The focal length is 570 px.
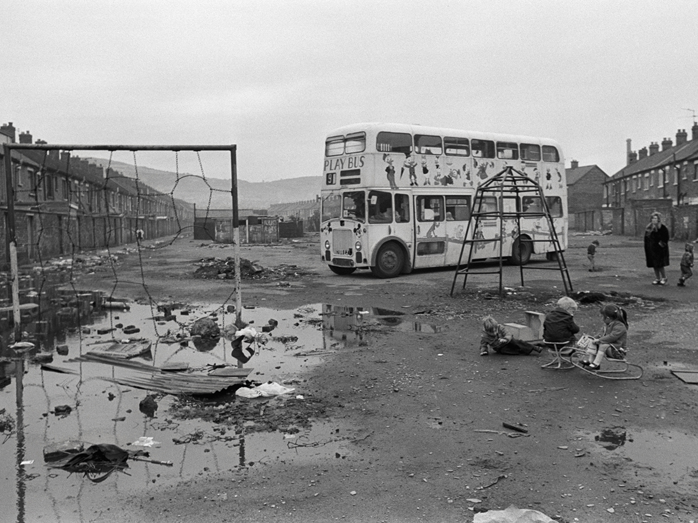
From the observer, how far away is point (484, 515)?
3697 millimetres

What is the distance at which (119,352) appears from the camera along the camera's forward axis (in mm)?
8831

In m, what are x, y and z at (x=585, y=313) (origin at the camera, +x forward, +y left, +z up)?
(11.27, -4.72, -1.04)

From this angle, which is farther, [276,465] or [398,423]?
[398,423]

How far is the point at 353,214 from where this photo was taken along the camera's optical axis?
1810 centimetres

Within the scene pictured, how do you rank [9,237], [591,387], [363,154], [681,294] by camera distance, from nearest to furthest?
1. [591,387]
2. [9,237]
3. [681,294]
4. [363,154]

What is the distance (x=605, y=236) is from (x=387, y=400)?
48510 millimetres

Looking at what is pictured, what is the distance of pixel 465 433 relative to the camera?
5301mm

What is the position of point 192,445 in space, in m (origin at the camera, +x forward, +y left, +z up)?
(5.18, 1.40, -1.65)

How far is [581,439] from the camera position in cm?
507

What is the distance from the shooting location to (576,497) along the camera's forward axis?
4.01 m

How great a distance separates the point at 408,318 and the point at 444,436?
20.4ft

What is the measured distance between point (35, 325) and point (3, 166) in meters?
28.5

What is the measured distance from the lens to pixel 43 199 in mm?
39786

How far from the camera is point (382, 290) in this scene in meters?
15.6

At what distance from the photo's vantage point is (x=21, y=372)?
7842 millimetres

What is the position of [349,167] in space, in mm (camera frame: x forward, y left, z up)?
(17993, -6, 2957)

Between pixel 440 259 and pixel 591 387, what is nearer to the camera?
pixel 591 387

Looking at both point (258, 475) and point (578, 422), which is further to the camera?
point (578, 422)

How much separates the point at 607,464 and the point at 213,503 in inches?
121

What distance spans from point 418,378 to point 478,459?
2497 mm

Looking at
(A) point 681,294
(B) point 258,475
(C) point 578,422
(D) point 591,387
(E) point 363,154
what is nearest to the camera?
(B) point 258,475

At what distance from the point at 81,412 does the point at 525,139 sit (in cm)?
1923
